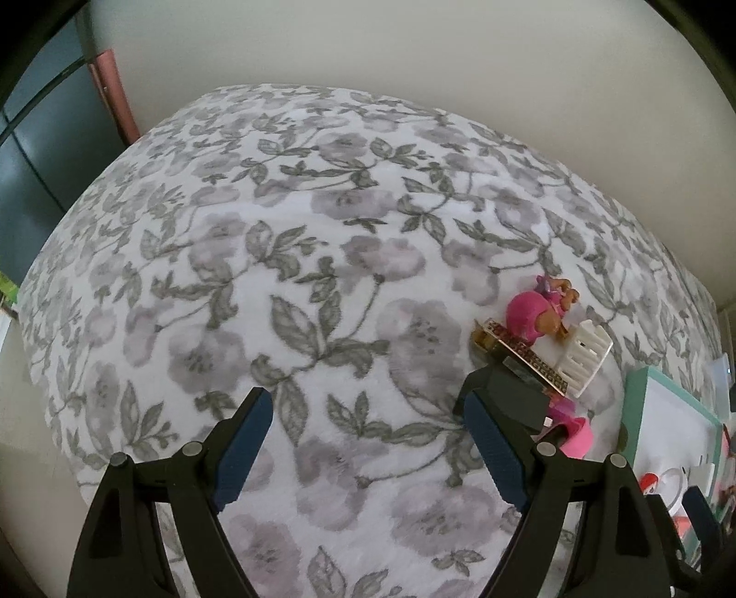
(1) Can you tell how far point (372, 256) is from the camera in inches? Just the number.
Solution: 9.0
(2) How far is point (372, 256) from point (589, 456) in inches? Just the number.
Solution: 10.0
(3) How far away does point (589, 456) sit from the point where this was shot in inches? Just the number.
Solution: 6.2
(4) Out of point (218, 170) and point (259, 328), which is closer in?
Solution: point (259, 328)
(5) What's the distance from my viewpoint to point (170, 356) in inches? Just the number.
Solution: 7.5
